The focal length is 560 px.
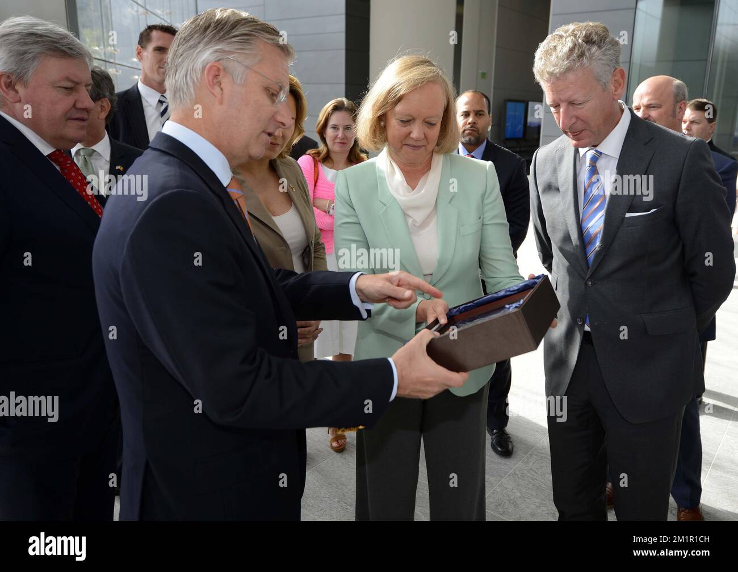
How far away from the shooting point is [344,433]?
3.60 m

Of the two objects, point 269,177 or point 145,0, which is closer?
point 269,177

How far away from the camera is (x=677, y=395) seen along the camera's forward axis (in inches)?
77.0

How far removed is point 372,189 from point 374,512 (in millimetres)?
1222

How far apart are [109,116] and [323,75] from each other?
10155mm

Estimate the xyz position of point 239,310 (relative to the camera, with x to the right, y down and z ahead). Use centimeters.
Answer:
(-26, 5, 111)

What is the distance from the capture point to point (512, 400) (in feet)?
13.2

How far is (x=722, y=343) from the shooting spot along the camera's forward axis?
197 inches

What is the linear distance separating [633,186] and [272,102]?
1245 mm

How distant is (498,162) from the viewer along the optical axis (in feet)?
11.9

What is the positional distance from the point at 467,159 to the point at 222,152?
3.77ft

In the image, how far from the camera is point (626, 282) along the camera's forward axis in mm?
1898

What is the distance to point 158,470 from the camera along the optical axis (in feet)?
3.98

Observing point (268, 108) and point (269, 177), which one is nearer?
point (268, 108)

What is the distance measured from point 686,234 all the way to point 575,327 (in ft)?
1.59

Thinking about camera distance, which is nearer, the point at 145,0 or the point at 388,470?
the point at 388,470

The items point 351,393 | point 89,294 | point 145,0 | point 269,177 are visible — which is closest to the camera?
point 351,393

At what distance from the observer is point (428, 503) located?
2.95 meters

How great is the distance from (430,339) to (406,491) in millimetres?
950

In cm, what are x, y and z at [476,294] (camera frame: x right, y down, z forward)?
(40, 3, 207)

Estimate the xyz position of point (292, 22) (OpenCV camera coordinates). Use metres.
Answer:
(-1.74, -5.96, 12.57)

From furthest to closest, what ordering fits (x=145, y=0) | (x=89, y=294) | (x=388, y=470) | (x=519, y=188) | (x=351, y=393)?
(x=145, y=0)
(x=519, y=188)
(x=388, y=470)
(x=89, y=294)
(x=351, y=393)

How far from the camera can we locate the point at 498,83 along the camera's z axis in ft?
56.3
